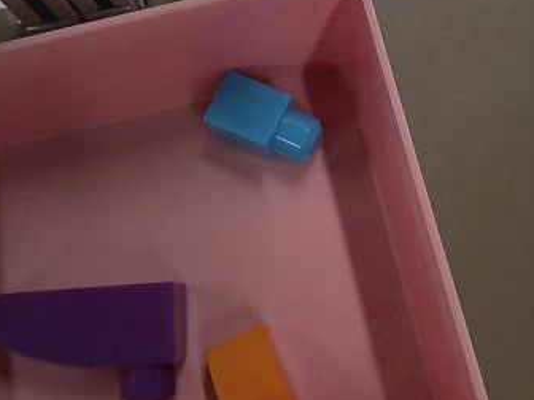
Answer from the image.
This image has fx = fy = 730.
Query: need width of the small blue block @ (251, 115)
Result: approx. 3.4 centimetres
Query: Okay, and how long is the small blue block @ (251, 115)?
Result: approx. 6.0 centimetres
